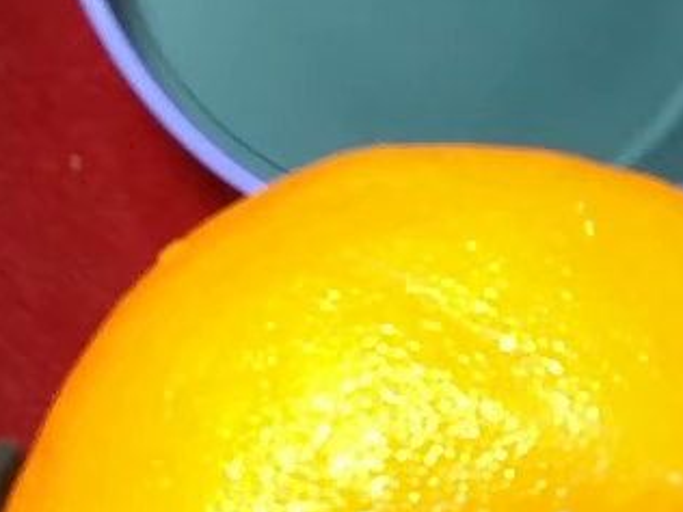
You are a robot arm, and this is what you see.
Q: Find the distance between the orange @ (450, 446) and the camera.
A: about 8.7 centimetres
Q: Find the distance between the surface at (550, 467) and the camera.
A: about 8.7 centimetres
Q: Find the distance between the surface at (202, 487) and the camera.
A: about 8.9 centimetres
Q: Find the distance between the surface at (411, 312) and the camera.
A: about 9.2 centimetres
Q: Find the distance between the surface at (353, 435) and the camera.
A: about 8.8 centimetres
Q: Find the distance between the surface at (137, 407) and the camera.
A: about 9.4 centimetres
